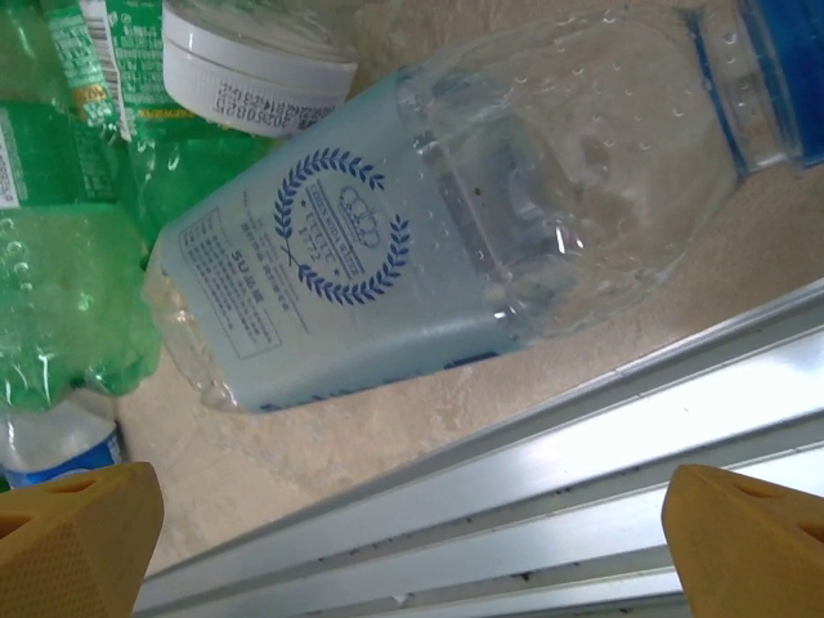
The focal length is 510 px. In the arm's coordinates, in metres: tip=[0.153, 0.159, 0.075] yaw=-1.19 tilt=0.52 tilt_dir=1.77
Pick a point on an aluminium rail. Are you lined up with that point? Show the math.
Aluminium rail: pixel (592, 438)
Going straight down, the gripper lands at: (518, 357)
Error right in the picture ~ 0.023 m
Error up in the picture ~ -0.021 m
Picture right, in the arm's axes = (cos(yaw), sin(yaw)) = (cos(-1.19), sin(-1.19)) = (0.372, -0.928)
Picture up, in the arm's axes = (-sin(yaw), cos(yaw)) = (0.928, 0.372)
Move = error right * picture right + error up * picture up = 0.023 * (0.372, -0.928) + (-0.021) * (0.928, 0.372) = (-0.011, -0.029) m
Goal = tip + move = (0.153, 0.159) + (-0.011, -0.029) = (0.142, 0.130) m
Distance to move = sqrt((-0.011)**2 + (-0.029)**2) = 0.031 m
Lined up (within 0.02 m)? 0.031 >= 0.02, so no
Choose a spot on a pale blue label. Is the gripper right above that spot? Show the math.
Pale blue label: pixel (337, 274)
Going straight down, the gripper lands at: (518, 357)
Error right in the picture ~ -0.021 m
Error up in the picture ~ 0.035 m
Picture right, in the arm's axes = (cos(yaw), sin(yaw)) = (cos(-1.19), sin(-1.19)) = (0.372, -0.928)
Picture up, in the arm's axes = (-sin(yaw), cos(yaw)) = (0.928, 0.372)
Move = error right * picture right + error up * picture up = -0.021 * (0.372, -0.928) + 0.035 * (0.928, 0.372) = (0.025, 0.033) m
Goal = tip + move = (0.153, 0.159) + (0.025, 0.033) = (0.178, 0.192) m
Distance to move = sqrt(0.025**2 + 0.033**2) = 0.041 m
Lined up (within 0.02 m)? 0.041 >= 0.02, so no
